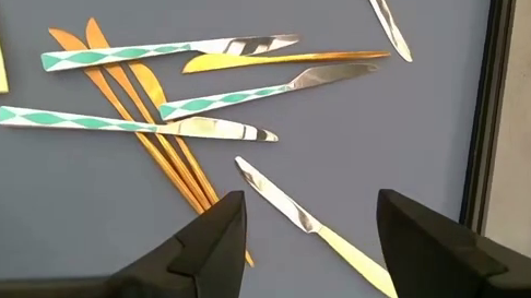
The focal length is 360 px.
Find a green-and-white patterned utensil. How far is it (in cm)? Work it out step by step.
Position in the image: (246, 45)
Opposite edges: (43, 62), (296, 41)
Apparent span = √((296 − 43)² + (62 − 41)²) = 254 px
Real span ≈ 22.4 cm
Depth = focal length × real span / apparent span = 360 × 22.4 / 254 = 31.7 cm
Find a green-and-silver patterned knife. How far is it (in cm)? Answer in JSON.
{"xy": [318, 75], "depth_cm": 36.2}
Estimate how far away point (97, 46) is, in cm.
30.5
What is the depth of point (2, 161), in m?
0.280
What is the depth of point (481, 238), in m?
0.073
